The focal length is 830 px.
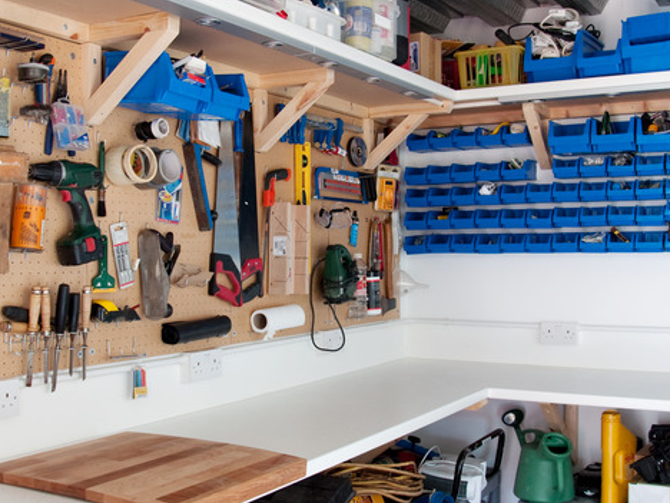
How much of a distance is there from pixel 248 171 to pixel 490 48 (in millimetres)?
1216

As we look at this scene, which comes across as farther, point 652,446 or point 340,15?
point 652,446

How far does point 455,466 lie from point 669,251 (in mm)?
1162

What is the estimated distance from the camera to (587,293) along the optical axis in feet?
11.3

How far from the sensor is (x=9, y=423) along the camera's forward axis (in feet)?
6.15

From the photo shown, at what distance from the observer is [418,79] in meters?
2.87

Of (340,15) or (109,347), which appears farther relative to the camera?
(340,15)

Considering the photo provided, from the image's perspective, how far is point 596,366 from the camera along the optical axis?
3.42 meters

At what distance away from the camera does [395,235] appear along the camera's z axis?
368 centimetres

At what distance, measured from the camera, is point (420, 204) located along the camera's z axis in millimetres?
3584

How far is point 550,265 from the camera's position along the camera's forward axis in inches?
138

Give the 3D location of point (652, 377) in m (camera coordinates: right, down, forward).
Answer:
(1.20, 0.48, 3.15)

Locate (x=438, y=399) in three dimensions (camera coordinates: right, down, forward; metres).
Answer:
(0.33, 0.48, 2.68)

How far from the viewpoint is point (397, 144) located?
337cm

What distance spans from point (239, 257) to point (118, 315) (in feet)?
1.92

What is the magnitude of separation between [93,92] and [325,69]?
73 cm

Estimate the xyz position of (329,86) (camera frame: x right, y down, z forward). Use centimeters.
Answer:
(-2, -53, 268)

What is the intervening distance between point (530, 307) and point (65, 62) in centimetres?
224

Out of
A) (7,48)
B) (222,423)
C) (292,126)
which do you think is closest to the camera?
(7,48)

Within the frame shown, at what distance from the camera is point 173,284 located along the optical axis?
2.37 metres

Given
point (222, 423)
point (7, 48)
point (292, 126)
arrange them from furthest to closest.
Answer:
point (292, 126) → point (222, 423) → point (7, 48)

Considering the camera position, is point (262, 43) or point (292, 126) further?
point (292, 126)

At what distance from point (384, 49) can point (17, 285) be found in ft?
4.84
